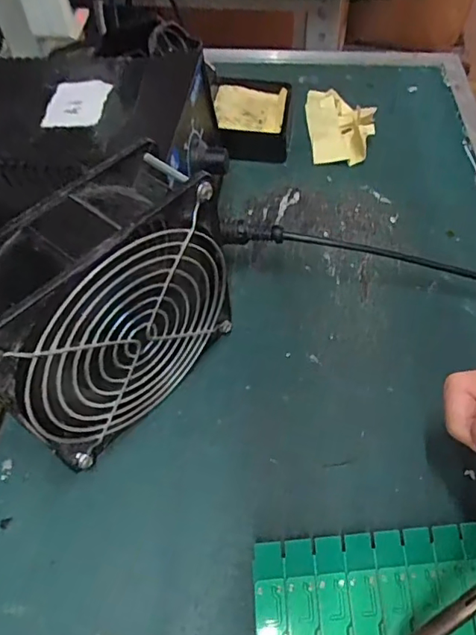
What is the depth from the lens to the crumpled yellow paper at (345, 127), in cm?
41.8
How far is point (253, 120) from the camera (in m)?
0.401
